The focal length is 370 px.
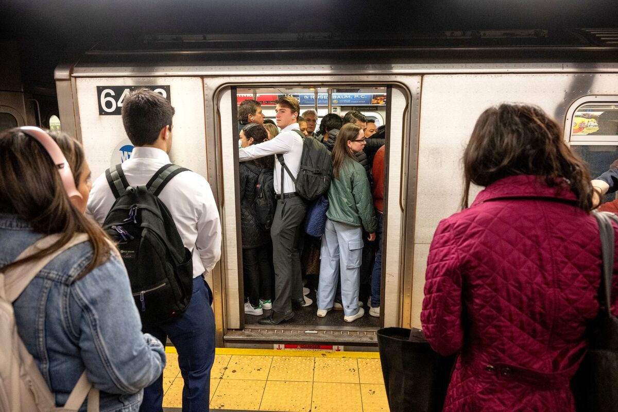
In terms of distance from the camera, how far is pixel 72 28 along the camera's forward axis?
430 cm

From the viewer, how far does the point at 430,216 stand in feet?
10.1

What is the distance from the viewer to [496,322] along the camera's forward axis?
1.17m

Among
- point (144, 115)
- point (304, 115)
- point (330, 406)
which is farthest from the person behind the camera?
point (304, 115)

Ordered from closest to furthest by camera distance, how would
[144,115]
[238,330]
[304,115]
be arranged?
[144,115] → [238,330] → [304,115]

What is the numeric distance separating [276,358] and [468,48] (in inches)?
119

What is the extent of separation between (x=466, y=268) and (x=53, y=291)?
1202mm

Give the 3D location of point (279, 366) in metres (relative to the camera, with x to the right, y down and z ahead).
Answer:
(-0.24, 1.35, 3.08)

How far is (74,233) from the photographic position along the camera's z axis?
103 centimetres

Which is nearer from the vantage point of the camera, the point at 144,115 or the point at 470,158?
the point at 470,158

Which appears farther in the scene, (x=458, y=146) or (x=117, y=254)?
(x=458, y=146)

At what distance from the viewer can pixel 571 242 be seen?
112 cm

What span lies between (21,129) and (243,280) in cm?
270

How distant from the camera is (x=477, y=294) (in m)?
1.18

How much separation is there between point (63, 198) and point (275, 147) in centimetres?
254

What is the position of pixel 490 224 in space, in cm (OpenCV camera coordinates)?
(57, 6, 116)

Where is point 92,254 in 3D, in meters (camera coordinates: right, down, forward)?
(-0.60, 0.13, 1.02)

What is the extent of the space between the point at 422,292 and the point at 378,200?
1.08m

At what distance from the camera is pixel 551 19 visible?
3652mm

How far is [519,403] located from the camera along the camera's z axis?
3.91 feet

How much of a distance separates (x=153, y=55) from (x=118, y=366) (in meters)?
2.69

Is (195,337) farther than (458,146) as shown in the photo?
No

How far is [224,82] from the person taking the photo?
2.97 metres
